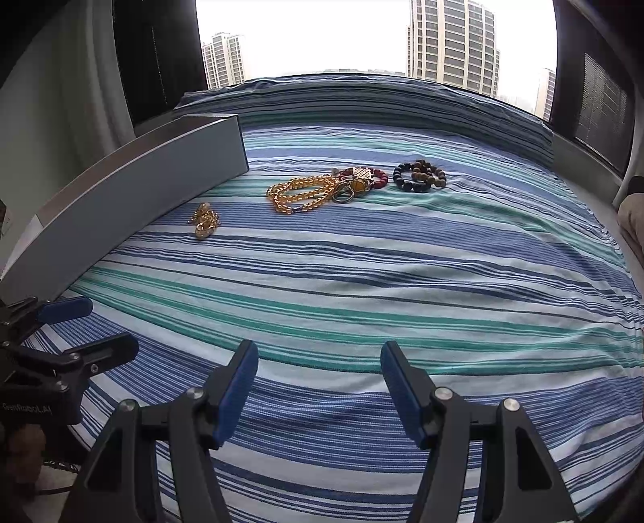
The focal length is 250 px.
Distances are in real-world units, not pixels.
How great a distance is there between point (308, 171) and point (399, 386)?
325 mm

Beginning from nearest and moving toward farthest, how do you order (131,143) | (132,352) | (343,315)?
(132,352)
(343,315)
(131,143)

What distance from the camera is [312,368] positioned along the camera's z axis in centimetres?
15.3

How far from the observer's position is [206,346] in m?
0.166

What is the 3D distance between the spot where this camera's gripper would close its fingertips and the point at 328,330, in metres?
0.042

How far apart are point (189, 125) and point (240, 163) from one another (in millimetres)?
245

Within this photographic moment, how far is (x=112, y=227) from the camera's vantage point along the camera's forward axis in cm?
24.5

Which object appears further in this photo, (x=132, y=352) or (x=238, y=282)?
(x=238, y=282)

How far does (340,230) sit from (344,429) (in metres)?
0.179

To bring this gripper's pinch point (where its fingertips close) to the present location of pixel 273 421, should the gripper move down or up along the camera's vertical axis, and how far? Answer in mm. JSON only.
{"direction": "down", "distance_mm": 49}

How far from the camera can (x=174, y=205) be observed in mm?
302

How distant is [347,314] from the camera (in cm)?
17.9

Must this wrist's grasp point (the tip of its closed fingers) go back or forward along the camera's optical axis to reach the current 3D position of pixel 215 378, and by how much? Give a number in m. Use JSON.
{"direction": "back", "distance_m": 0.047}

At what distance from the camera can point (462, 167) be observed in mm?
345

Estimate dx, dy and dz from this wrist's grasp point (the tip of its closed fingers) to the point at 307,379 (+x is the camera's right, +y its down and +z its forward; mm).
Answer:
(-8, 28, 18)

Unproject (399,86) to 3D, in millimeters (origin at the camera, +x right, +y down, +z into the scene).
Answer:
(198, -472, 449)

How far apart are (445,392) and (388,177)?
1.017 ft

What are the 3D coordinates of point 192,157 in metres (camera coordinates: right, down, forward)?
(-0.174, -0.167, 0.281)

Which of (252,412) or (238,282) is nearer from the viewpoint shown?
(252,412)

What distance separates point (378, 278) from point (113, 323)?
257 mm

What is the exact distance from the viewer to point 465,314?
0.554 feet

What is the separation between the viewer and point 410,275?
0.197m

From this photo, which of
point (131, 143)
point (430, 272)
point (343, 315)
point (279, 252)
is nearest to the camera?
point (343, 315)

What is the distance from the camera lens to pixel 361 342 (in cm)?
16.3

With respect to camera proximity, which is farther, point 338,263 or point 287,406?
point 338,263

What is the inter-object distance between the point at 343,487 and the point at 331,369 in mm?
77

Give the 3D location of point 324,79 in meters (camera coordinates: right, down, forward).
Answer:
(0.014, -0.515, 0.491)
